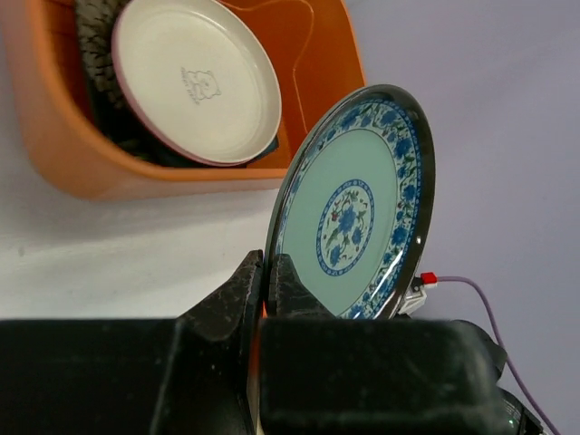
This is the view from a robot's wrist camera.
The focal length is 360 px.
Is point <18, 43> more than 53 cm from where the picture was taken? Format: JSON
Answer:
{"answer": false}
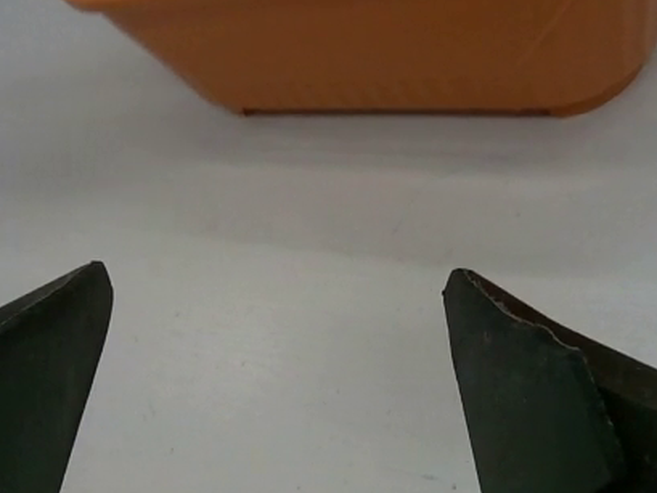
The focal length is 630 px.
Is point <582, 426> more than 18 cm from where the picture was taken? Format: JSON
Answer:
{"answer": false}
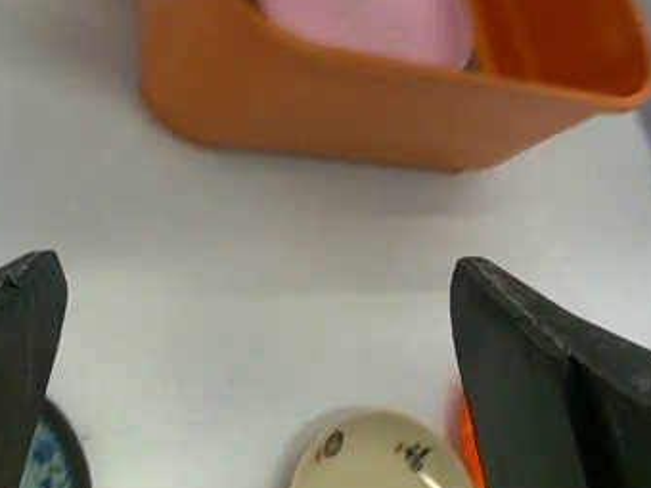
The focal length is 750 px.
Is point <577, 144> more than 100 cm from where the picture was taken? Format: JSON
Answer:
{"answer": false}
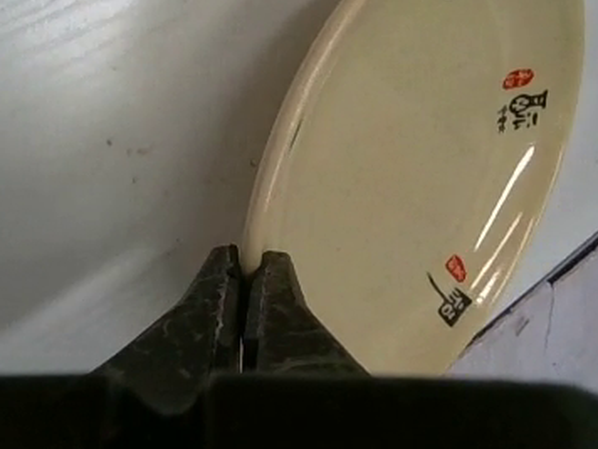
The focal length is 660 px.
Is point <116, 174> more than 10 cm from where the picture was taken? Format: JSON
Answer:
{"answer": true}
